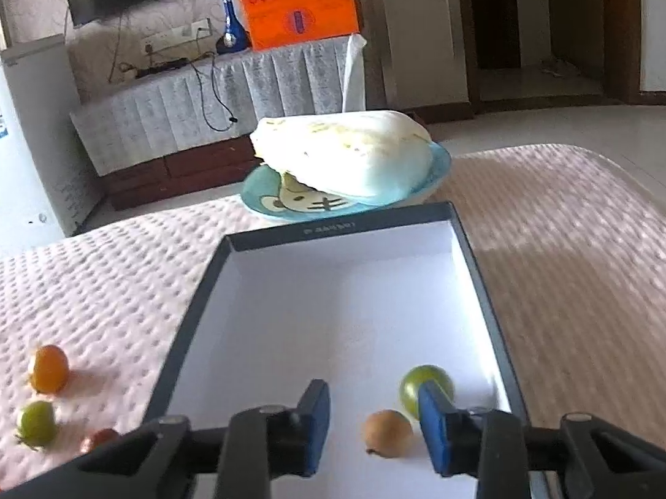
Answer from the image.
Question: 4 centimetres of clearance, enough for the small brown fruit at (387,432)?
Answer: yes

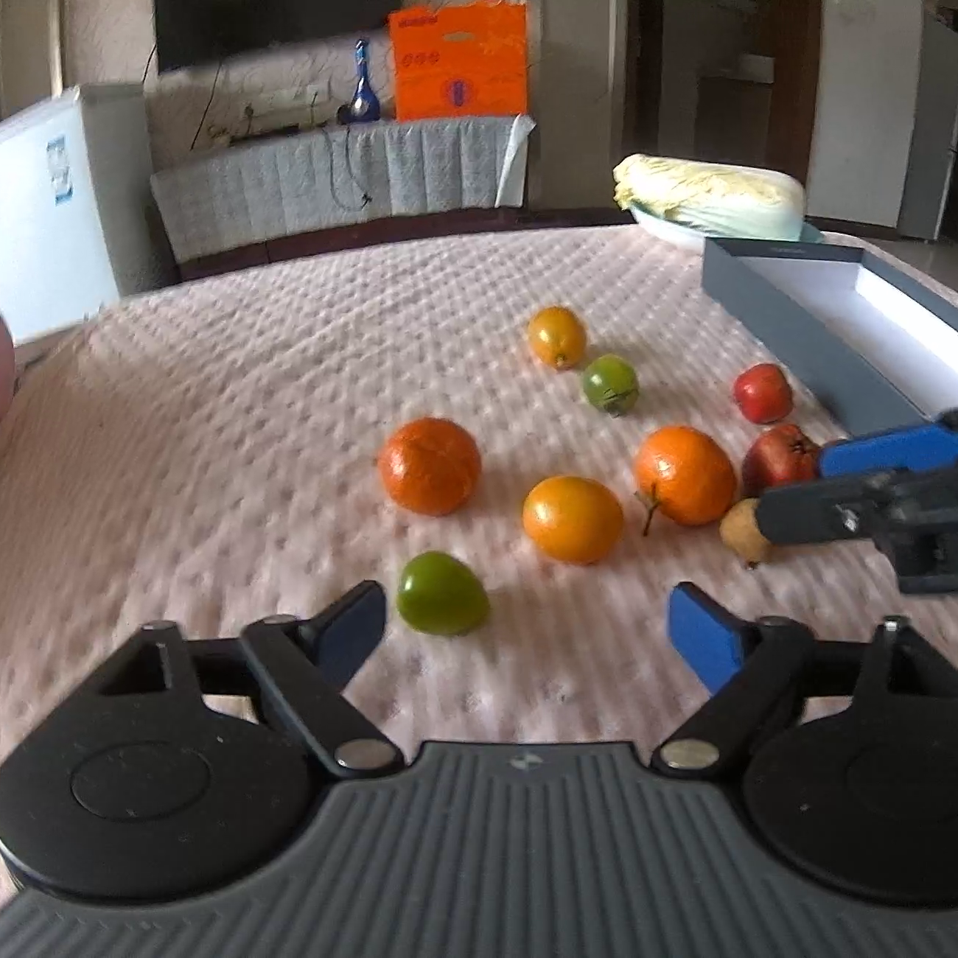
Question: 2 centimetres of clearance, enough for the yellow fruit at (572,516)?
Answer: no

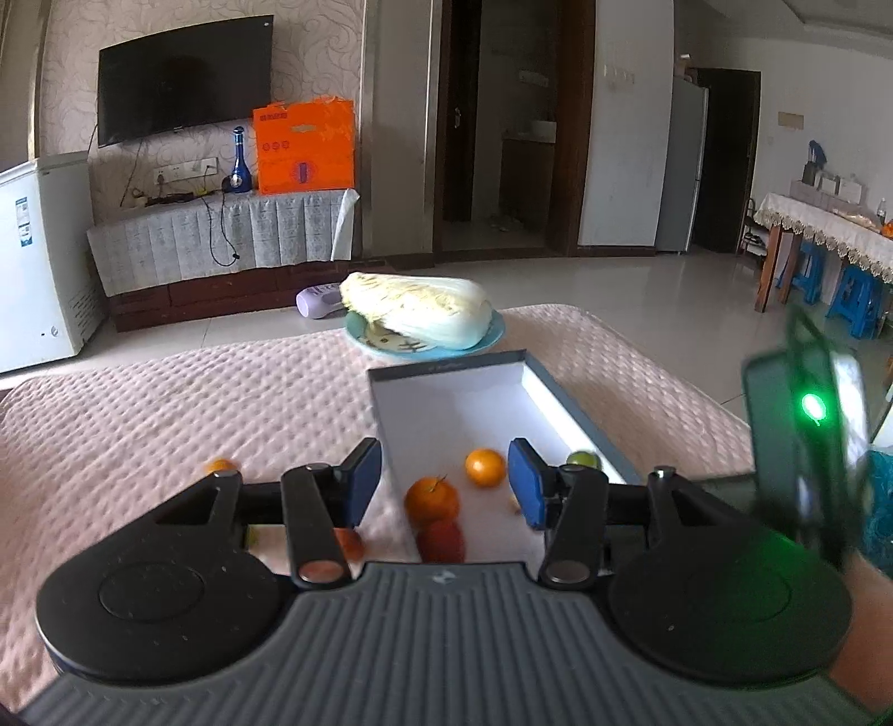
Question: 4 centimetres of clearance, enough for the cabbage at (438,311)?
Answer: no

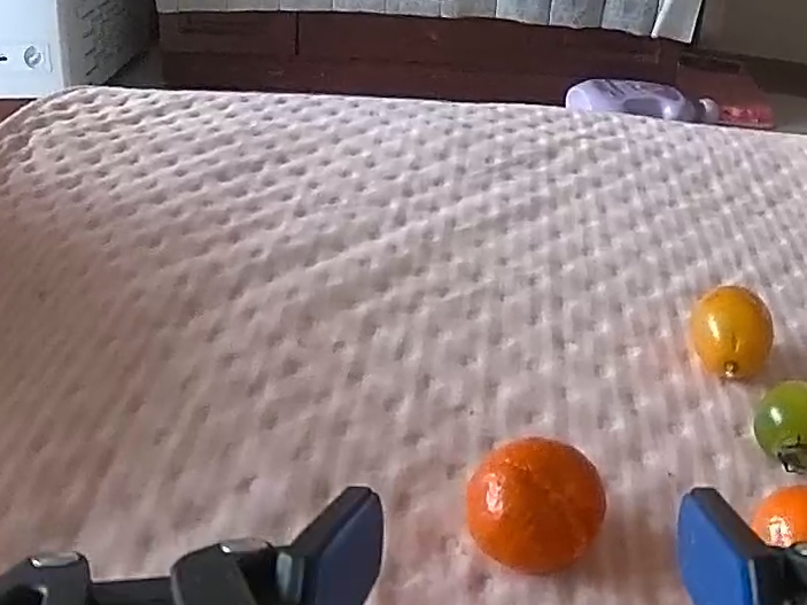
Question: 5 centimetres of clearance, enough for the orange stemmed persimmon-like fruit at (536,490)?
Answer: yes

